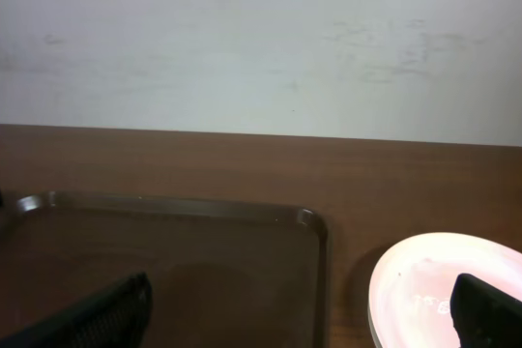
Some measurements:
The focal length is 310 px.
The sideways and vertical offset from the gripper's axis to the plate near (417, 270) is 11.5 cm to the right and 14.5 cm down.
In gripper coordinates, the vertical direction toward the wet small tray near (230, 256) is down.
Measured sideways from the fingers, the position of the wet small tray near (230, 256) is 7.6 cm to the left.
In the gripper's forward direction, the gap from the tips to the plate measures 17.1 cm.
